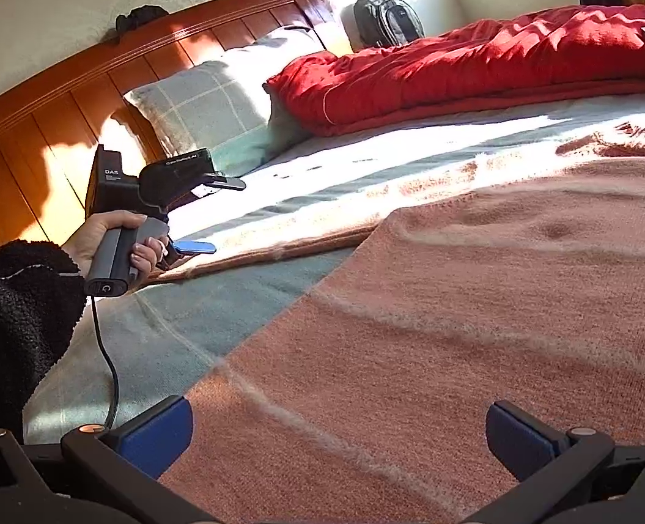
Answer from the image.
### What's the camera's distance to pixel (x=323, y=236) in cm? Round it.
45 centimetres

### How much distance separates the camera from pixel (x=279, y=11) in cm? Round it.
147 centimetres

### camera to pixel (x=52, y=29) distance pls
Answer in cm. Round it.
106 centimetres

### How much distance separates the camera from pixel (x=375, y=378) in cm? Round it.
24 centimetres

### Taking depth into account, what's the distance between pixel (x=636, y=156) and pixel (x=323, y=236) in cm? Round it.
32 centimetres

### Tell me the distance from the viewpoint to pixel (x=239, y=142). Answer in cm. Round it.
120 centimetres

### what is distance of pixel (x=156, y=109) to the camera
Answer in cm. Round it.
111 centimetres

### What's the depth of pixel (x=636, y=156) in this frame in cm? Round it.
34 centimetres

